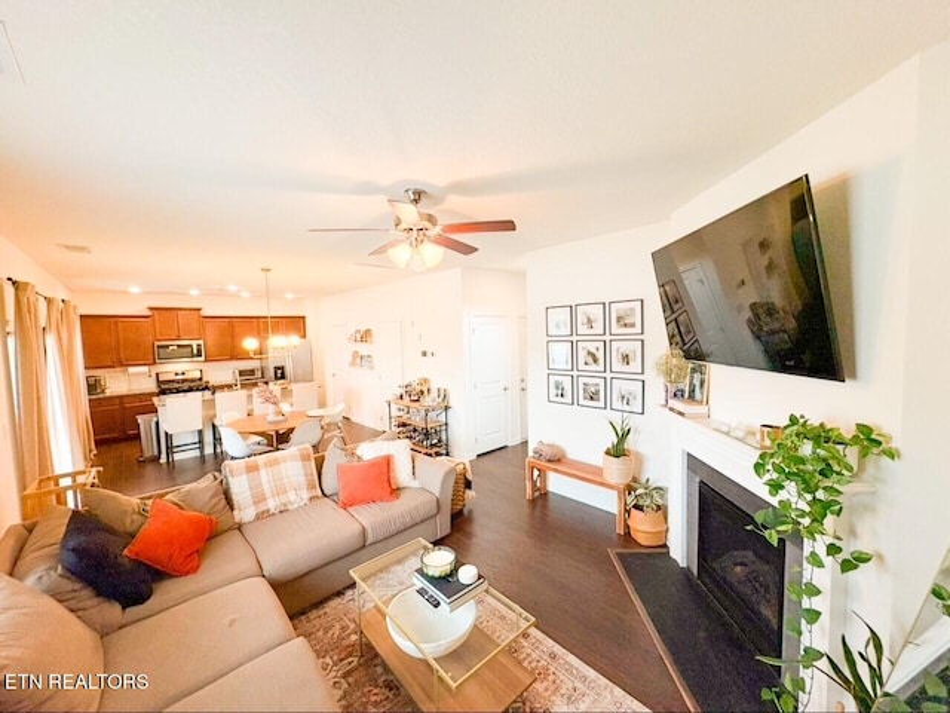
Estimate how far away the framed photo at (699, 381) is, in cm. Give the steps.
Edges: (699, 361), (697, 403)
True size ≈ 29.5 cm
Size in the image = √((699 − 697)² + (403 − 361)²) = 42 px
Focal length ≈ 360 px
Distance from the camera = focal length × true size ÷ size in the image = 360 × 29.5 ÷ 42 = 252.9 cm
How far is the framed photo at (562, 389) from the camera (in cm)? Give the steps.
Edges: (560, 374), (560, 404)
True size ≈ 31.9 cm
Size in the image = 404 − 374 = 30 px
Distance from the camera = focal length × true size ÷ size in the image = 360 × 31.9 ÷ 30 = 382.8 cm
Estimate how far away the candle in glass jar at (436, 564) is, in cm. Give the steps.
Edges: (420, 561), (456, 561)
True size ≈ 19.1 cm
Size in the image = 456 − 420 = 36 px
Distance from the camera = focal length × true size ÷ size in the image = 360 × 19.1 ÷ 36 = 191.0 cm
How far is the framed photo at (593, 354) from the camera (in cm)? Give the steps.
Edges: (591, 340), (591, 372)
True size ≈ 31.7 cm
Size in the image = 372 − 340 = 32 px
Distance from the camera = focal length × true size ÷ size in the image = 360 × 31.7 ÷ 32 = 356.6 cm
